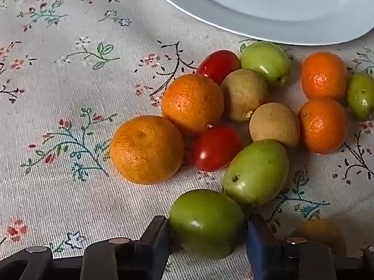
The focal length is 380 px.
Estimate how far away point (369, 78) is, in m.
0.215
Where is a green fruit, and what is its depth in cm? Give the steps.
Pixel: (206, 222)
Opposite edges: (197, 256), (215, 191)
Apparent size = √((215 − 197)² + (256 − 191)²) = 67 px
Physical size ≈ 2.7 cm
Distance from the camera = focal length × physical size ÷ apparent size = 380 × 2.7 ÷ 67 = 15.3 cm
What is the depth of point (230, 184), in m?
0.167
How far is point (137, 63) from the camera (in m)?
0.230
